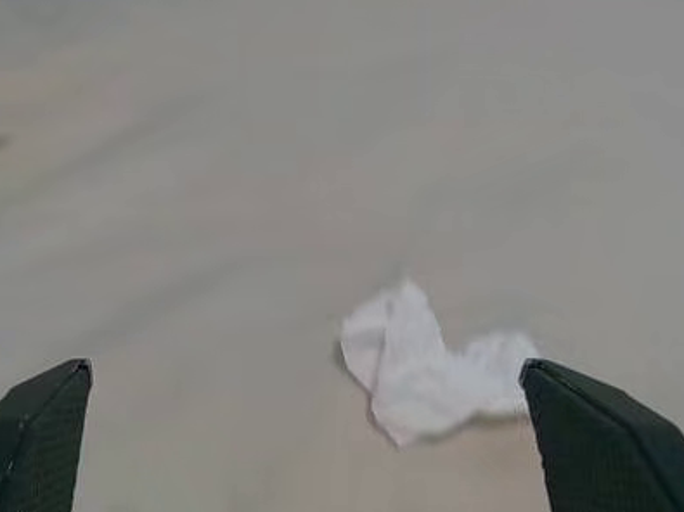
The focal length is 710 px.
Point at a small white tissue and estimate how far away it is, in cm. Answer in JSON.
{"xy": [428, 388], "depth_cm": 21.4}
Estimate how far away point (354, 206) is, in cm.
32.6
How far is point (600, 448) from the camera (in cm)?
8.6
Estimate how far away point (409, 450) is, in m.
0.21
